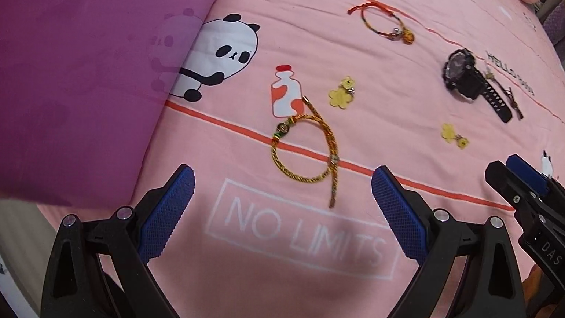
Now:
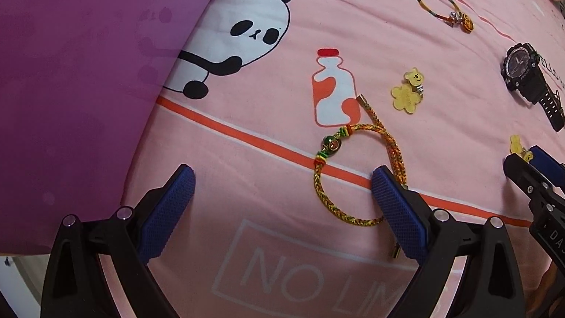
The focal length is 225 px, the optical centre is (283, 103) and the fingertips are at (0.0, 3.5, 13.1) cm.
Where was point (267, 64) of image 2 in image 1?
[241, 77]
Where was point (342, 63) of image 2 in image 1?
[293, 75]
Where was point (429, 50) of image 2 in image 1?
[365, 62]
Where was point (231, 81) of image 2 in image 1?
[217, 89]
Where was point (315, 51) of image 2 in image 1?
[274, 67]
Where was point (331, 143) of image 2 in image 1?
[282, 128]
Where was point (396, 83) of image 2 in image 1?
[333, 87]
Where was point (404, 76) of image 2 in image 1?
[340, 82]
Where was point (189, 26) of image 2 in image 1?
[185, 50]
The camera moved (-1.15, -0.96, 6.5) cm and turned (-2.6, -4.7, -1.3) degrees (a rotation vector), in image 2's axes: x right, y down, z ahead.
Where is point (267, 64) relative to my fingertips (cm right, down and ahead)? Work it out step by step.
In image 1: (241, 77)
Lens distortion: small
With the camera's turn undone = (241, 77) rotated by (2.6, 4.7, 1.3) degrees = (260, 66)
Parallax in x = 260 - 267 = -7 px, too small to triangulate
Depth by eye ≈ 14.1 cm
Right of the camera = (x - centre x) · depth / focal length = (267 - 283) · 14.1 / 225 = -1.0 cm
Down from the camera = (y - centre y) · depth / focal length = (64 - 103) · 14.1 / 225 = -2.4 cm
Offset = (right, down, depth) - fingertips = (-1.0, -2.4, 14.1) - (0.0, 3.5, 13.1) = (-1.0, -5.9, 1.0) cm
Is that point where the fingertips would close? no
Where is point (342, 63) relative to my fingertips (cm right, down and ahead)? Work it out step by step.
In image 1: (293, 75)
Lens distortion: small
With the camera's turn undone = (293, 75) rotated by (2.6, 4.7, 1.3) degrees = (312, 65)
Parallax in x = 312 - 342 = -30 px
Pixels from centre = 312 - 283 = 29 px
Depth = (focal length · move right - pixels from centre · move ahead) / parallax = (225 · (-1.15) - 29 · 6.5) / (-30) = (-258.75 - 188.5) / (-30) = -447.25 / (-30) = 14.9 cm
Right of the camera ≈ 4.0 cm
Down from the camera ≈ -2.8 cm
Offset = (right, down, depth) - fingertips = (4.0, -2.8, 14.9) - (0.0, 3.5, 13.1) = (4.0, -6.3, 1.8) cm
Is that point where the fingertips would close? no
